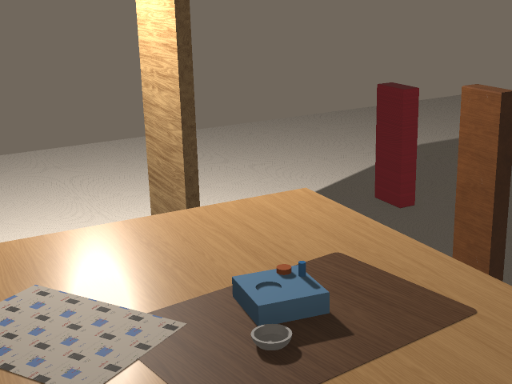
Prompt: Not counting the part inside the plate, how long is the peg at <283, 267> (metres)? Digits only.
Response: 0.008

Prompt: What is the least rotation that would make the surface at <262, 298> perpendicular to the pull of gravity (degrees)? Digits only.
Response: 0

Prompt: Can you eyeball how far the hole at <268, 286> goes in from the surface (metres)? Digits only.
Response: 0.004

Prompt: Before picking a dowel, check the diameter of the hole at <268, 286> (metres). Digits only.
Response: 0.038

